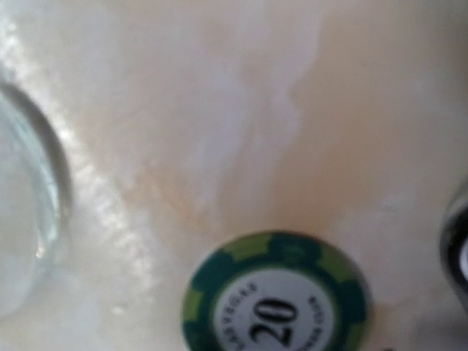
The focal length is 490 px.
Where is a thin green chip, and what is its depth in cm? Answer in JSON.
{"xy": [274, 292], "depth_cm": 10.2}
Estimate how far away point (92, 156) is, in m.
0.10
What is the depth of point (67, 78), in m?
0.10
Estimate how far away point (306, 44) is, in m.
0.10
